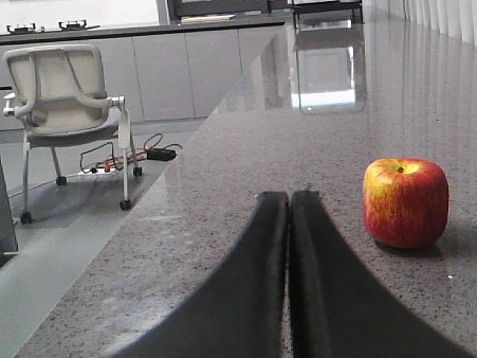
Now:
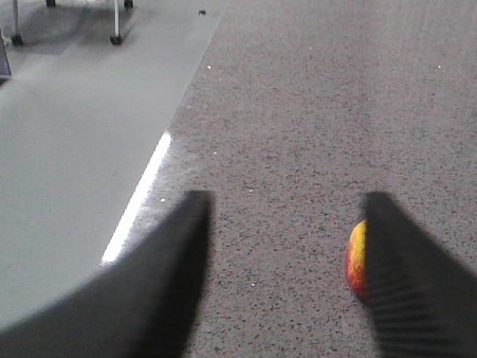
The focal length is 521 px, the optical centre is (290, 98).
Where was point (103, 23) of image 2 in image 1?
[112, 192]
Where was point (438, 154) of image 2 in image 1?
[451, 153]
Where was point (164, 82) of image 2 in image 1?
hidden
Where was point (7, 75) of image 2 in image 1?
[14, 252]
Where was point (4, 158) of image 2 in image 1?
[5, 331]
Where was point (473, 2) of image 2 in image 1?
[463, 69]
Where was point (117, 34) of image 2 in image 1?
[126, 198]
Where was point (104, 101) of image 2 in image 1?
hidden
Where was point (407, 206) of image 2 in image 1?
hidden
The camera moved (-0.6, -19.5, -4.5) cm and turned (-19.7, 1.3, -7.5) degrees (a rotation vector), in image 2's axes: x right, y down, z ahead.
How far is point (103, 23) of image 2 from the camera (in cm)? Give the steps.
Match in image 1: (112, 192)
Lens distortion: small
Corrected for the turn = (112, 192) rotated by (19.7, -1.3, 7.5) degrees = (99, -14)
Parallax in y = -14 − 23 = -37 px
Pixels from centre = -14 − 98 = -112 px
Depth = (focal length × move down − pixels from centre × move ahead) ÷ parallax = (521 × (-19.5) − (-112) × (-4.5)) ÷ (-37) = (-10159.5 − 504) ÷ (-37) = -10663.5 ÷ (-37) = 288.2 cm
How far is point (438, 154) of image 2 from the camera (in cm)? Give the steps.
Match in image 1: (451, 153)
Lens distortion: small
Corrected for the turn = (451, 153) rotated by (19.7, -1.3, 7.5) degrees = (444, -8)
Parallax in y = -8 − 154 = -162 px
Pixels from centre = -8 − 98 = -106 px
Depth = (focal length × move down − pixels from centre × move ahead) ÷ parallax = (521 × (-19.5) − (-106) × (-4.5)) ÷ (-162) = (-10159.5 − 477) ÷ (-162) = -10636.5 ÷ (-162) = 65.7 cm
